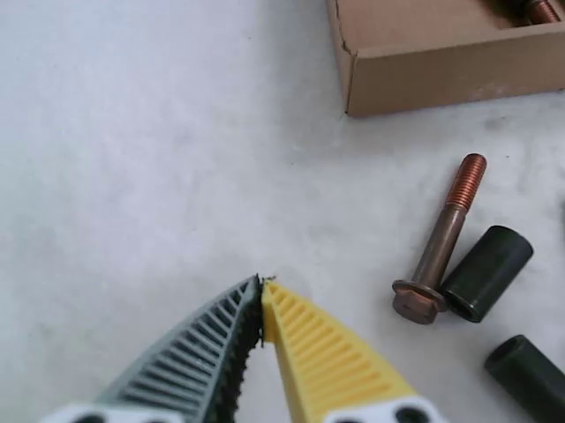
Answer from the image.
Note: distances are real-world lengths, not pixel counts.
Q1. How much distance lies between the spot at 154,89 and the spot at 385,316, point to point?
A1. distance from the spot at 154,89 to the spot at 385,316 is roughly 15.7 cm

Q2. Distance of the spot at 247,177 relative to the spot at 305,349?
A2. The Euclidean distance from the spot at 305,349 to the spot at 247,177 measures 10.0 cm.

Q3. The spot at 154,89 nearer to the lens than the spot at 305,349?
A3. No.

Q4. Could you check which is nearer to the camera, the spot at 385,316 or the spot at 247,177?
A4. From the camera's viewpoint, the closer of the spot at 385,316 and the spot at 247,177 is the spot at 385,316.

Q5. Along the camera's depth axis, how much farther is the spot at 433,110 than the spot at 515,281?
A5. Relative to the spot at 515,281, the spot at 433,110 is further back by 3.1 cm.

Q6. Distance of the spot at 134,236 from the lens?
A6. From the look of it, the spot at 134,236 is 17.6 cm from the camera.

